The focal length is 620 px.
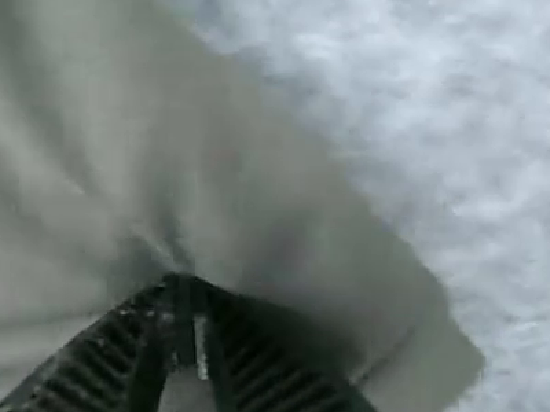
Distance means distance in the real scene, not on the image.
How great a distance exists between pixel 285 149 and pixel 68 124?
3.8 centimetres

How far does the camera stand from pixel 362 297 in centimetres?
12.2

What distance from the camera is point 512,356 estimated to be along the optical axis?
130 mm

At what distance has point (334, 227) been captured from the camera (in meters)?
0.12

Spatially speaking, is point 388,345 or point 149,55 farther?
point 388,345

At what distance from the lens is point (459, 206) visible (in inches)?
4.55

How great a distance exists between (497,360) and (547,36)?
64 mm

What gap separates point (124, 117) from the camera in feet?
0.34

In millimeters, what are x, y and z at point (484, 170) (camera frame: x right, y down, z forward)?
(36, -6, 113)

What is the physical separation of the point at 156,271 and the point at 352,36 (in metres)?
0.06

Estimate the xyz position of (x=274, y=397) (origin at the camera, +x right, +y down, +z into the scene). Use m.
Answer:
(0.000, 0.030, 0.098)

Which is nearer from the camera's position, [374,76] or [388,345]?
[374,76]

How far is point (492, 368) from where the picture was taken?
132 millimetres

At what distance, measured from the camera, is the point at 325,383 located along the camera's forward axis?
101 mm

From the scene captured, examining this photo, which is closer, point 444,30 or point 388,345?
point 444,30

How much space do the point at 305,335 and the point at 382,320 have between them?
0.050 ft

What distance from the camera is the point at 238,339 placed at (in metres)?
0.11

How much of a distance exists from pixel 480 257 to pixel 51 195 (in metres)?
0.08

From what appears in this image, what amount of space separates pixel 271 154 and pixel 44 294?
53 mm

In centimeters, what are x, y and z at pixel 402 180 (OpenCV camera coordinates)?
(2.2, -0.4, 11.3)

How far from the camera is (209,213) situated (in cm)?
11.4
